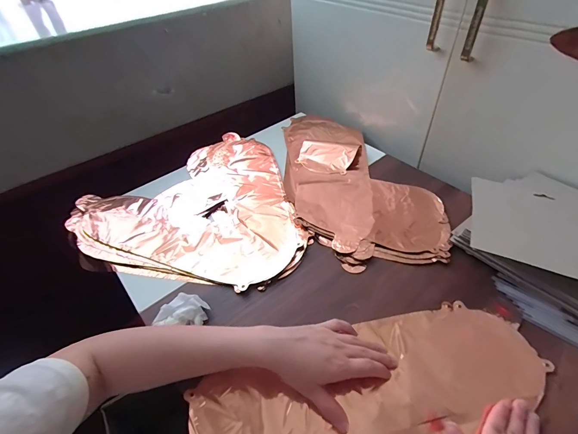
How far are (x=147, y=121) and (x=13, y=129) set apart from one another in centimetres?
32.9

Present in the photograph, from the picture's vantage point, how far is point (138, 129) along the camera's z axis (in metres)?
1.00

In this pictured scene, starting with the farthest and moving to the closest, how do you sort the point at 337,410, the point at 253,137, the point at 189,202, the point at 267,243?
the point at 253,137
the point at 189,202
the point at 267,243
the point at 337,410

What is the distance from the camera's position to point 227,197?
1.955 feet

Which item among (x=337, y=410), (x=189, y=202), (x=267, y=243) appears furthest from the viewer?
(x=189, y=202)

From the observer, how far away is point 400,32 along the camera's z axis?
1006mm

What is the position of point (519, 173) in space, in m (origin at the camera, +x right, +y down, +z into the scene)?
(0.409, -0.077, 0.547)

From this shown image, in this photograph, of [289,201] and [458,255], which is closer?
[458,255]

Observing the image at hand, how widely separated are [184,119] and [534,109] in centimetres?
97.2

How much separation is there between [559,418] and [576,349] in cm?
9.4

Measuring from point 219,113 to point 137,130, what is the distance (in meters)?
0.31

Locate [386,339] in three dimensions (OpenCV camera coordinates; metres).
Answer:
(0.126, 0.157, 0.397)

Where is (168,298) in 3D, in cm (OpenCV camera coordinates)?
(-17.6, 11.9, 45.1)

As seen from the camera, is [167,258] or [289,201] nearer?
[167,258]

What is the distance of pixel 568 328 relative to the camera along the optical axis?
39.4cm

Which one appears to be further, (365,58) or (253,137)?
(365,58)

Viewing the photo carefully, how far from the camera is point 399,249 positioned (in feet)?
1.64

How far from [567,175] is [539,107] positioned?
0.399 ft

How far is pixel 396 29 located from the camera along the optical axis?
1.00m

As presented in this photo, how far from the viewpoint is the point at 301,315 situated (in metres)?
0.43

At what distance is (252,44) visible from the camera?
104.4 cm

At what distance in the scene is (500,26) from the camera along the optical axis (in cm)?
46.7

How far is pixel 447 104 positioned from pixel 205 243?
513mm
